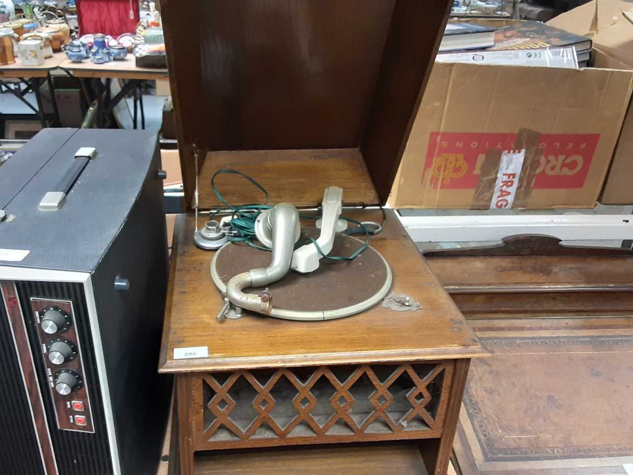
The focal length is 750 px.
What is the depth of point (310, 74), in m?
1.23
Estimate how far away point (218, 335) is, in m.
0.98
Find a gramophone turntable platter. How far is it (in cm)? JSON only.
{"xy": [315, 286], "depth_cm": 106.5}
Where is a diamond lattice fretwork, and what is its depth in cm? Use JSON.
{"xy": [322, 403], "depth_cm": 107.4}
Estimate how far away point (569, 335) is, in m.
1.48
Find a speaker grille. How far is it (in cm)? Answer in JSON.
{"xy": [14, 417], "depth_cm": 92.5}
